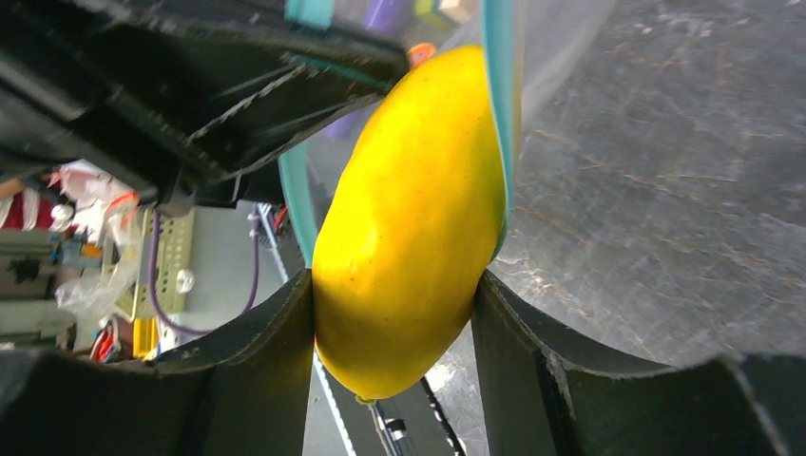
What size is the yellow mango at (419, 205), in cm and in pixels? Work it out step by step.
Actual size ~ 11.4 cm
Opposite edges: (352, 390), (478, 47)
Size in pixels = sqrt((478 - 352)**2 + (390 - 47)**2) = 365 px
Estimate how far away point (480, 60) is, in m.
0.12
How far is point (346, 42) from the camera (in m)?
0.13
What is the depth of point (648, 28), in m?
0.25
